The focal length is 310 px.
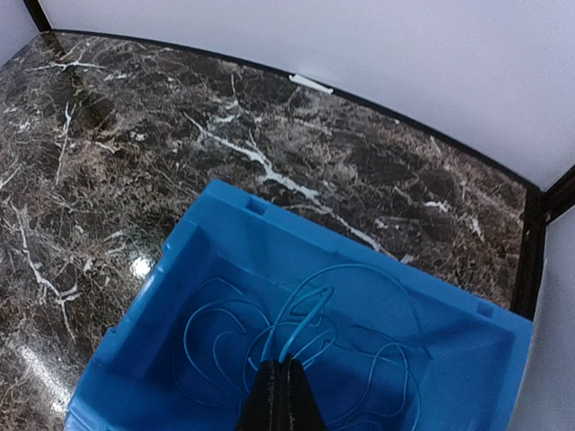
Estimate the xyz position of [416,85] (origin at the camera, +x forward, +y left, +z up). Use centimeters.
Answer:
(32.5, -16.6, 15.8)

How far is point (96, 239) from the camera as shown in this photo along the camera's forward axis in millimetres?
279

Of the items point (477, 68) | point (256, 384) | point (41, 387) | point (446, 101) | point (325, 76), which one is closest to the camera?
point (256, 384)

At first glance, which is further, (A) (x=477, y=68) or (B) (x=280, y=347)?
(A) (x=477, y=68)

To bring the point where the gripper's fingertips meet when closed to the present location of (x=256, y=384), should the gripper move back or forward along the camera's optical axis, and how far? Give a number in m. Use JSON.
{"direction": "back", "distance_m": 0.018}

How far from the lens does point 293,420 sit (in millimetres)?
60

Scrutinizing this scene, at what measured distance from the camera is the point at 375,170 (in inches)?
12.12

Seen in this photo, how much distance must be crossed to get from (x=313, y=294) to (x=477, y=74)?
29.1 cm

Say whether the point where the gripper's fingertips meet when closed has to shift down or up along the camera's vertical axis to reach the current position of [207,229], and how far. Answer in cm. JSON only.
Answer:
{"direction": "up", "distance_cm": 4.3}

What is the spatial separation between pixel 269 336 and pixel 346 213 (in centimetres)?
13.3

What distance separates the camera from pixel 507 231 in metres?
0.27

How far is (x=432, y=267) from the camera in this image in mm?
259

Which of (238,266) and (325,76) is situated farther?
(325,76)

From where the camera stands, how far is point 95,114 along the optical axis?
367mm

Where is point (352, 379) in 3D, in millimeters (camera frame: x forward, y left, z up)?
(216, -58, -129)

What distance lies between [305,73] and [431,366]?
15.16 inches

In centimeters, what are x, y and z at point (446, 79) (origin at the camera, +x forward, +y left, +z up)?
(29.5, -19.2, 15.7)

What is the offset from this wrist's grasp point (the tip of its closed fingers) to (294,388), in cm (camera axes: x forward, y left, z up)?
(-2.0, -0.4, 0.6)

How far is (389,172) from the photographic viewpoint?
0.31 metres

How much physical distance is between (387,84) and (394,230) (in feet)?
0.64

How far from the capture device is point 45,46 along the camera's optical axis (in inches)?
20.08

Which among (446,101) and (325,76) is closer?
(446,101)

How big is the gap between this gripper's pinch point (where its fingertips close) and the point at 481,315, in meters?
0.11

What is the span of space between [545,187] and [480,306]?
12.82 inches

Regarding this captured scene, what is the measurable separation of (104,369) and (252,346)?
0.377 feet

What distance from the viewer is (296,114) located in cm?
34.6

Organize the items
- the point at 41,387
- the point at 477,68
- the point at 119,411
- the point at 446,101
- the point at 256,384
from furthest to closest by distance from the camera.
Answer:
the point at 446,101 > the point at 477,68 > the point at 41,387 > the point at 119,411 > the point at 256,384
